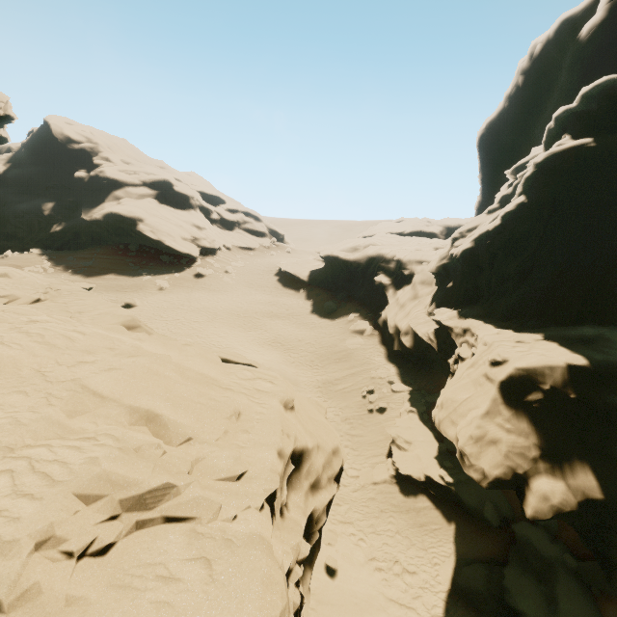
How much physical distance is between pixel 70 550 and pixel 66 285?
1760 centimetres

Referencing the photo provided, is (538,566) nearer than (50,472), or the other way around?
(50,472)

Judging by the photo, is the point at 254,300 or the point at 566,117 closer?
the point at 566,117

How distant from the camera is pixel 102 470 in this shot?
3.98 meters

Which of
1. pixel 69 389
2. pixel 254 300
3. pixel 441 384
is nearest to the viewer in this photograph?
pixel 69 389

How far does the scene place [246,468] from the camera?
5.08 m

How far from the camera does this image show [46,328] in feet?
21.3

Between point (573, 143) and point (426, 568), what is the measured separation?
57.1 ft

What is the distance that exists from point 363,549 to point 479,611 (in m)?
3.83

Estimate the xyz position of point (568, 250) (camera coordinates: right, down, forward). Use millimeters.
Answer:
(10580, -2375, 12562)

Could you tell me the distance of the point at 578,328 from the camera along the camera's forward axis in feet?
36.2

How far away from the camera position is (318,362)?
80.9 feet

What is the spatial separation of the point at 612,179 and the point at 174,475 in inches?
668

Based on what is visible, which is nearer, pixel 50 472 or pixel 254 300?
pixel 50 472

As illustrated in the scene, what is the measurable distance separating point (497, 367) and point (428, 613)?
319 inches

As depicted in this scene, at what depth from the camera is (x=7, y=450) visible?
4078mm

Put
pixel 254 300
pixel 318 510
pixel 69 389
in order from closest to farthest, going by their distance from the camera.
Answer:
pixel 69 389
pixel 318 510
pixel 254 300

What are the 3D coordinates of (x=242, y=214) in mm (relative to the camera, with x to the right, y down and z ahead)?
(-12663, -18024, 59156)

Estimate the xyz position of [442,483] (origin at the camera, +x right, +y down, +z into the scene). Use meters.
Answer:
(5.69, 7.46, 13.16)

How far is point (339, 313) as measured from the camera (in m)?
32.0

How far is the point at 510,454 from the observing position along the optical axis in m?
8.86

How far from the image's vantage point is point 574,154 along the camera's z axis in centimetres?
1268

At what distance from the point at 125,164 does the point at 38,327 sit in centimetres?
5506
